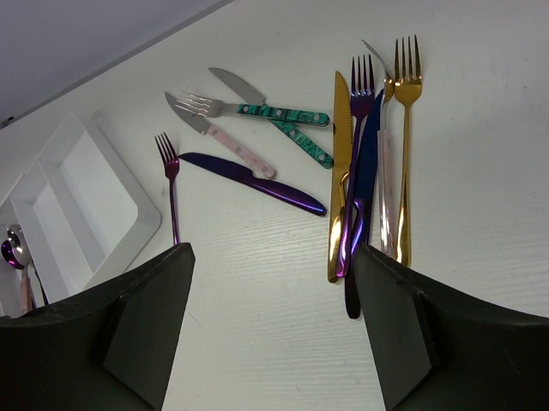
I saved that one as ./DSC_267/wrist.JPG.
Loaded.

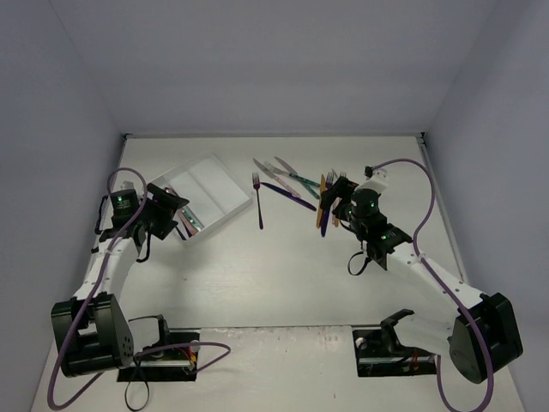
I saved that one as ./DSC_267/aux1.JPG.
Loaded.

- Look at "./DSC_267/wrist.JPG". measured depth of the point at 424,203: 28.1 cm
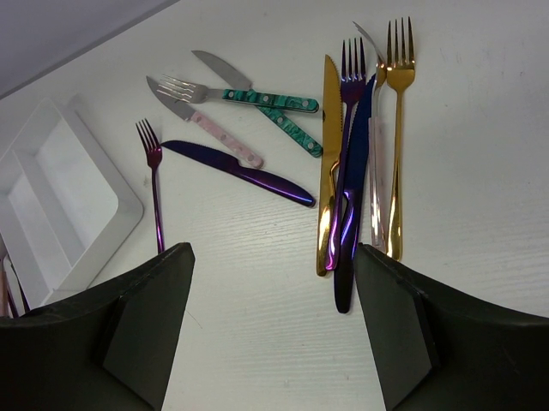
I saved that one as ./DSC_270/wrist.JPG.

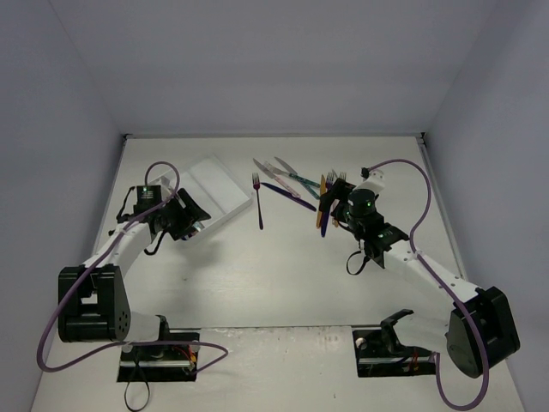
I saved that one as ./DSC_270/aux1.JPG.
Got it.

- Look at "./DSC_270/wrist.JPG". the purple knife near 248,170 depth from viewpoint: 34.2 cm
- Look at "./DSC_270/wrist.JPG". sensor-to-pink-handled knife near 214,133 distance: 37.0 cm
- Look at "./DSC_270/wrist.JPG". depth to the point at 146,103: 44.1 cm
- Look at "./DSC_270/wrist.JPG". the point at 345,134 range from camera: 30.4 cm
